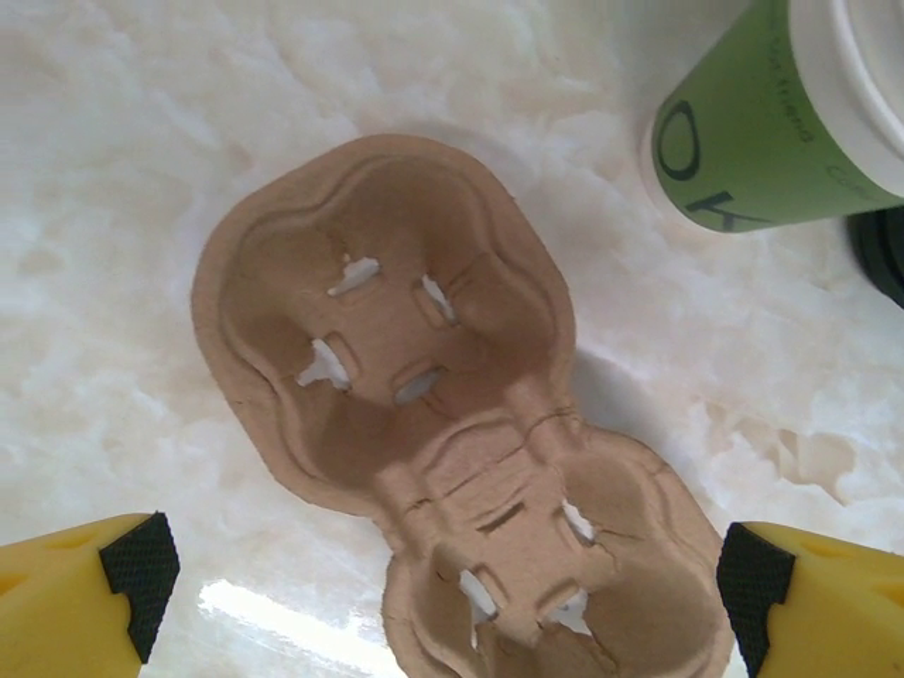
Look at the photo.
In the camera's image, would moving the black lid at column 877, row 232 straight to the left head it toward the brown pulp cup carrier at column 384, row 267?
yes

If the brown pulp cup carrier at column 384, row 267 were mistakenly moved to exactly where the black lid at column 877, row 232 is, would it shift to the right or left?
right

